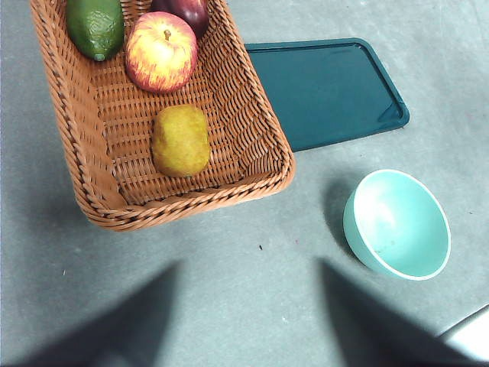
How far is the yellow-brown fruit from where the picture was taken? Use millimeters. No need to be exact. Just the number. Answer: 315
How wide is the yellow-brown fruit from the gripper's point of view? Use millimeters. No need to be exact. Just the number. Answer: 52
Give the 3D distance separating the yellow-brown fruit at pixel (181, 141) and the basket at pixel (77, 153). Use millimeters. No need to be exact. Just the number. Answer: 85
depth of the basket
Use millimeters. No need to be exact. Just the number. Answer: 274
